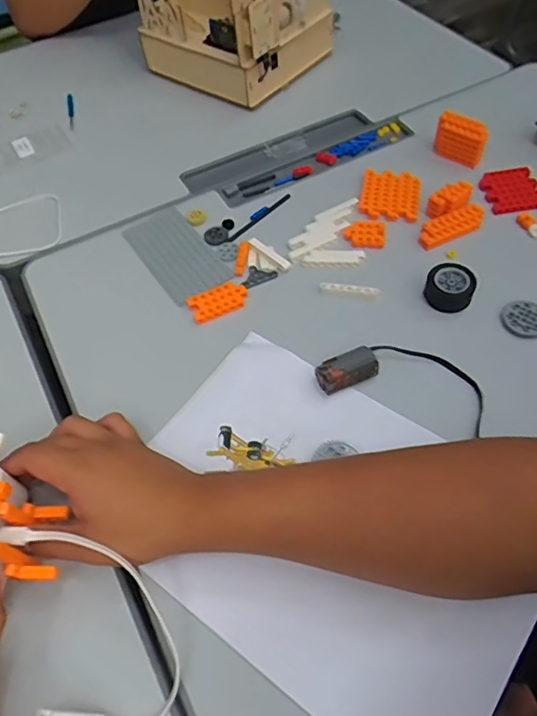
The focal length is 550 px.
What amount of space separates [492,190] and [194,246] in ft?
1.037

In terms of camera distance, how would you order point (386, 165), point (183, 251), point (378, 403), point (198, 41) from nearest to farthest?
1. point (378, 403)
2. point (183, 251)
3. point (386, 165)
4. point (198, 41)

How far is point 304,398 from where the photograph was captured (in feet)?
1.476

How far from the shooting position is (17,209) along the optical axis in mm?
626

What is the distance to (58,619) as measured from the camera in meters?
0.371

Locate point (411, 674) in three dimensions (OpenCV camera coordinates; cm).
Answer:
(9.1, 20.1, 34.2)

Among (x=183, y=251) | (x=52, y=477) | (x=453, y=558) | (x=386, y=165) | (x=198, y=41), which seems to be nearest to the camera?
(x=453, y=558)

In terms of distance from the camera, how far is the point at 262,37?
0.654 m

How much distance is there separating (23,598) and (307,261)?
371 millimetres

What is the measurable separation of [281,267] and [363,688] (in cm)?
35.8

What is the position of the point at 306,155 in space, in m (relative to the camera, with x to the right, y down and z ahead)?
(0.045, -0.242, 0.662)

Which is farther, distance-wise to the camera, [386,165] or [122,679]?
[386,165]

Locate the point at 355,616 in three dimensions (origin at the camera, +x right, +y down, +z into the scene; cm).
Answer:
(5.7, 17.0, 35.5)

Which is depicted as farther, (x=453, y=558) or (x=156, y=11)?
(x=156, y=11)

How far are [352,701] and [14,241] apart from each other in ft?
1.748

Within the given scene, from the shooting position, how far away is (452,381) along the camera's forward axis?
0.450 m

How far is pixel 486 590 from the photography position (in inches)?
12.86

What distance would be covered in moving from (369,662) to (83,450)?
0.235m

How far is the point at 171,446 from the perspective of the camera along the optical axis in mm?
436

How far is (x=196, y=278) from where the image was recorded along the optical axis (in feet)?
1.783

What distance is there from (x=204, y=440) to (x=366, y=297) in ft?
0.656

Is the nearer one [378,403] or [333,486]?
[333,486]

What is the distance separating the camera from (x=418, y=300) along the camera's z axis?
1.658ft
